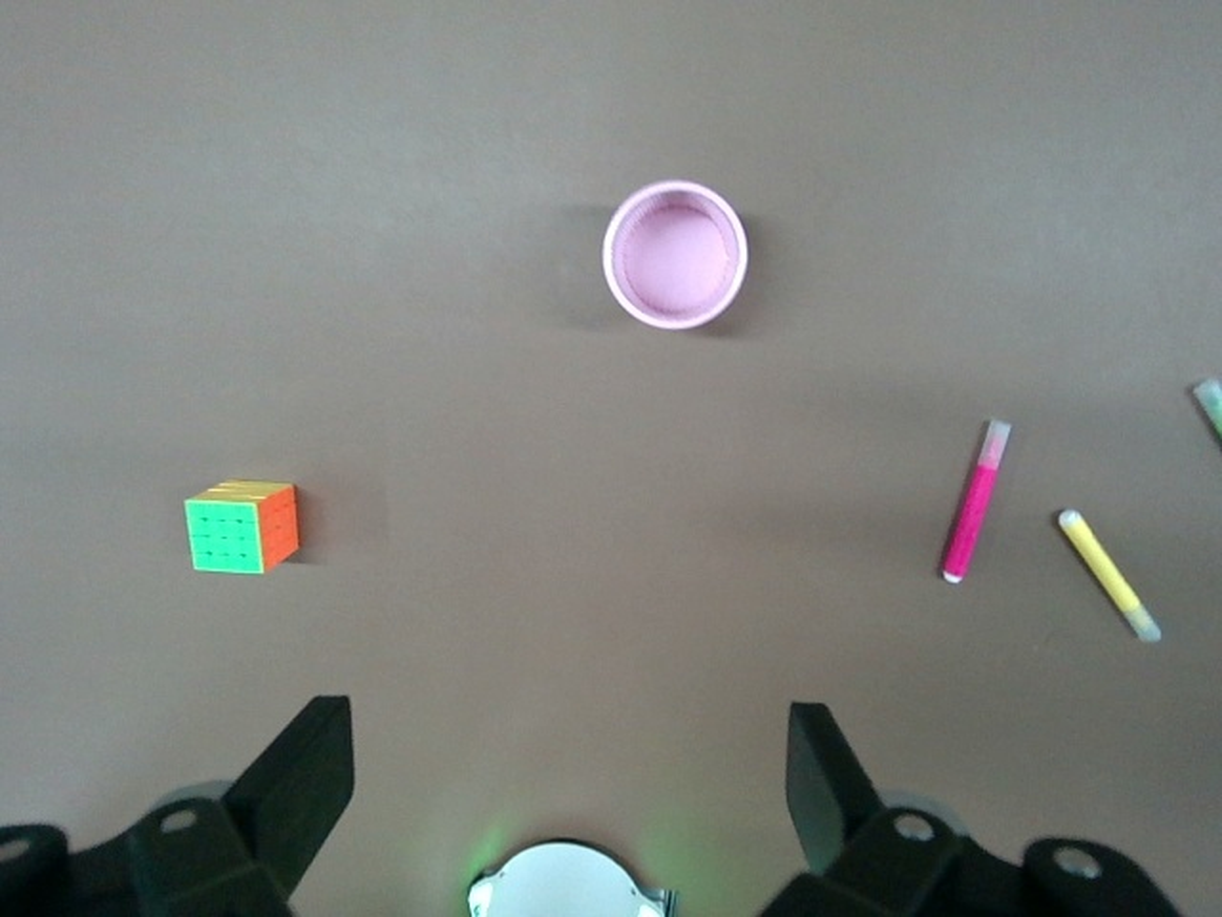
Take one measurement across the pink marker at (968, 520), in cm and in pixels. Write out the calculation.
Actual size: about 13.3 cm
Edge pixels: (948, 582), (1001, 422)
Apparent size = sqrt((1001 - 948)^2 + (582 - 422)^2) = 169 px
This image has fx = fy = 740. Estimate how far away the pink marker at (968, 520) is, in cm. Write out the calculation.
Distance = focal length * actual size / apparent size = 740 * 13.3 / 169 = 58.2 cm
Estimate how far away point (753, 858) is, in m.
0.684
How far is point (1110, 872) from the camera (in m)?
0.093
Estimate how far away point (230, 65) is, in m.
0.549
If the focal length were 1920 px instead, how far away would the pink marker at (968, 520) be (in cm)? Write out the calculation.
Distance = focal length * actual size / apparent size = 1920 * 13.3 / 169 = 151.1 cm
